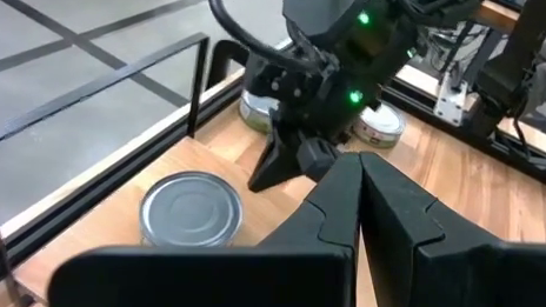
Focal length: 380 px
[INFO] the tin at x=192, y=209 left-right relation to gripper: left
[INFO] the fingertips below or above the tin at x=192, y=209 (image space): above
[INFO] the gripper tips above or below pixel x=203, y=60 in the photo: below
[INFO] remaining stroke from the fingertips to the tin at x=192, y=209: 0.161 metres
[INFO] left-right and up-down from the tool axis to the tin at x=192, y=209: 0.119 metres to the left, 0.128 metres down
